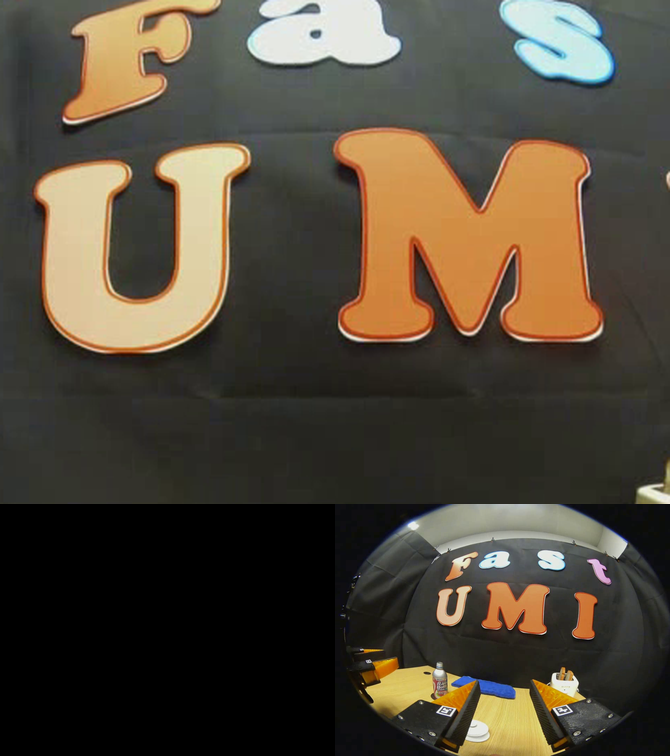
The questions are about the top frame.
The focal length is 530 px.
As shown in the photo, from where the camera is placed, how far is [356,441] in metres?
0.591

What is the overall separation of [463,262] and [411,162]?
172mm

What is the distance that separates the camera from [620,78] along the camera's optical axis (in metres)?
0.806

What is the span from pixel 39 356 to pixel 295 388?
36.9 centimetres

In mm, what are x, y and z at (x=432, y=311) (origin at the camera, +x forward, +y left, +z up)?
(639, -123, -80)

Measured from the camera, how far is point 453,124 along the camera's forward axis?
2.440 ft

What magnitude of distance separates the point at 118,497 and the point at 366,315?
0.426 metres

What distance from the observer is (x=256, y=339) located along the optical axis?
2.070ft

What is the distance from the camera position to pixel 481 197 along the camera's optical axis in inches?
27.54

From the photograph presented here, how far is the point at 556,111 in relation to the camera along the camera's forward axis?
30.38 inches

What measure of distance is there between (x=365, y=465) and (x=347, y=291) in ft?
0.817

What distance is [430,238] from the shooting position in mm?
669

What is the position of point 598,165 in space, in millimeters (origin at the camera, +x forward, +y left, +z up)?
(738, -414, 176)

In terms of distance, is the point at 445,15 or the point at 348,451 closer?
the point at 348,451

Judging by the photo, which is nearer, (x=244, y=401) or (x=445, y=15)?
(x=244, y=401)

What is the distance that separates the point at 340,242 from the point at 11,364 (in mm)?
505

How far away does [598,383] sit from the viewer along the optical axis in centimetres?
62.8

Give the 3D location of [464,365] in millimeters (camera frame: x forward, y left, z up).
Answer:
(621, -166, -154)

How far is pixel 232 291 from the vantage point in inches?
25.75

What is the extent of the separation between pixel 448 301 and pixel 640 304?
0.312 metres
